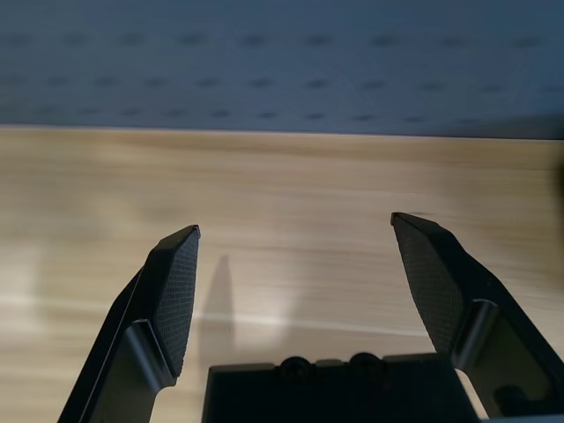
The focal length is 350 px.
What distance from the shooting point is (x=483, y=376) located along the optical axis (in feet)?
0.269

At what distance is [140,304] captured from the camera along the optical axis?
3.30 inches

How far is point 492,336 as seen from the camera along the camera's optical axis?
7.8cm

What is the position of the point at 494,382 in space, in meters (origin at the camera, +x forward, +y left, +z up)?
(0.078, -0.049, -0.039)

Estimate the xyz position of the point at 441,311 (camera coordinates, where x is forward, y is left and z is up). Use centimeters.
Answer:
(9.1, -4.3, -2.6)

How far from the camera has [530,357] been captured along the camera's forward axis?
6.7 cm

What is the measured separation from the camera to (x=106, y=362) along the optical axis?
0.070m

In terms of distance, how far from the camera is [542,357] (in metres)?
0.065

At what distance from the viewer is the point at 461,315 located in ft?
0.266

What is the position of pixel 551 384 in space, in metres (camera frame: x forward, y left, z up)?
(0.063, -0.050, -0.032)

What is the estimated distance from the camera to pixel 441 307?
0.299 ft

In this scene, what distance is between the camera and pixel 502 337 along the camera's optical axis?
0.074m
